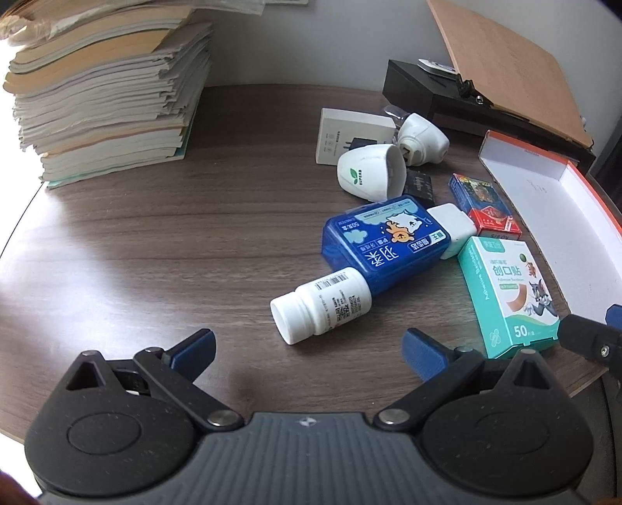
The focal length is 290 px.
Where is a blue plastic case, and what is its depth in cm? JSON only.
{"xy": [392, 239], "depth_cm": 19.6}
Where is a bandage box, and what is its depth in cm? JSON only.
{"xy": [517, 314], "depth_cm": 16.7}
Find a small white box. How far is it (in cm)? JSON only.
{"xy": [342, 128], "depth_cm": 26.2}
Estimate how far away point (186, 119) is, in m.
0.266
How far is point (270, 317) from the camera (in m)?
0.187
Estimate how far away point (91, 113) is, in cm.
20.2
